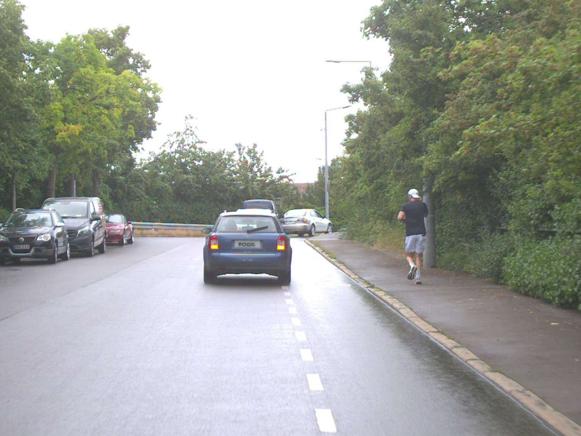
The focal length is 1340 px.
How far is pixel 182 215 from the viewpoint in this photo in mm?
78593

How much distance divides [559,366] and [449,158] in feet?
47.6

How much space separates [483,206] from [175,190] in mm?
51424

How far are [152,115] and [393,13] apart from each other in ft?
103

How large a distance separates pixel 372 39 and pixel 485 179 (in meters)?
9.66

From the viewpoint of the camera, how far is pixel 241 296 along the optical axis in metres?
22.6

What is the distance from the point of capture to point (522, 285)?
21.0m

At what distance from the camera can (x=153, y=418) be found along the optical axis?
30.6 ft

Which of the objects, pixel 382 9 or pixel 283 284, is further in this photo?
pixel 382 9

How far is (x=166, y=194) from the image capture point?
7836 cm

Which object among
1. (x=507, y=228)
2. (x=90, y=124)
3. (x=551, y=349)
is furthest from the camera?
(x=90, y=124)

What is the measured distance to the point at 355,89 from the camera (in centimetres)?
4280

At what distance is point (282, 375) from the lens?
1180 cm

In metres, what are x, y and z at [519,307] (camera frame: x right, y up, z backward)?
(3.26, -1.26, -19.08)

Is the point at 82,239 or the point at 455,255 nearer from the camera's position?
the point at 455,255

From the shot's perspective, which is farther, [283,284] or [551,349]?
[283,284]

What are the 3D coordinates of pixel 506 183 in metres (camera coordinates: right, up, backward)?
(4.03, 0.63, -25.00)

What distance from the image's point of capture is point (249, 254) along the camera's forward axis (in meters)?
25.1

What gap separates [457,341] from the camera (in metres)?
14.9

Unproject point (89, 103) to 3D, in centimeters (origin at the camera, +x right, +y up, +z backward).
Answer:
(-777, 436, -5132)

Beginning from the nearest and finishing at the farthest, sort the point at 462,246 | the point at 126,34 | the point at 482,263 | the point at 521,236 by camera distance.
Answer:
1. the point at 521,236
2. the point at 482,263
3. the point at 462,246
4. the point at 126,34

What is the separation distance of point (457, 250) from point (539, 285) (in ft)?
41.0

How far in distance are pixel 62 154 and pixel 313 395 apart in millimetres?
40563
